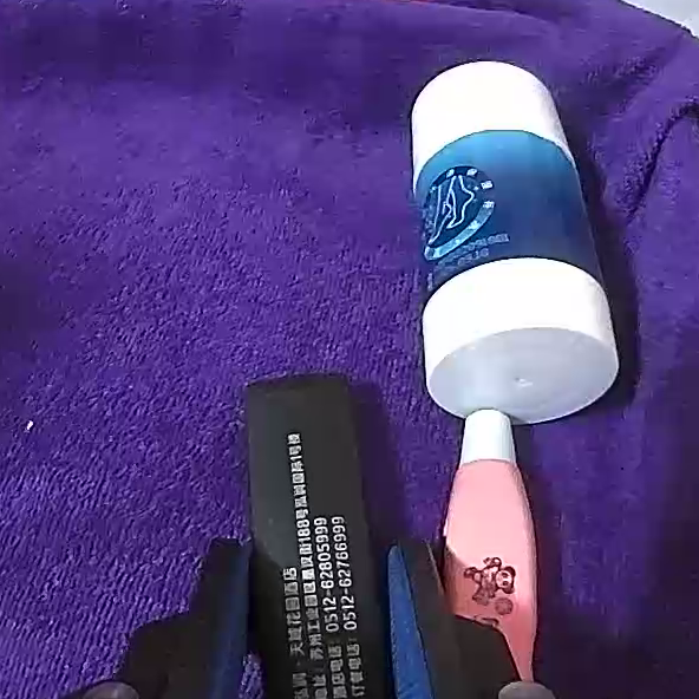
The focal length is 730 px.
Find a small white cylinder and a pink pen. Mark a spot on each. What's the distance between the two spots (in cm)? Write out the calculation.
Small white cylinder: pixel (515, 324), depth ≈ 11.5 cm
Pink pen: pixel (489, 574), depth ≈ 11.5 cm
Offset across the image ≈ 4.2 cm
Depth offset = 11.5 - 11.5 = 0.0 cm
Straight-line distance = √(offset across the image² + depth offset²) = √(4.2² + 0.0²) = 4.2 cm
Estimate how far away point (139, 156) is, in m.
0.184
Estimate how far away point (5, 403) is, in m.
0.148
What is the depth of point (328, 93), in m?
0.179
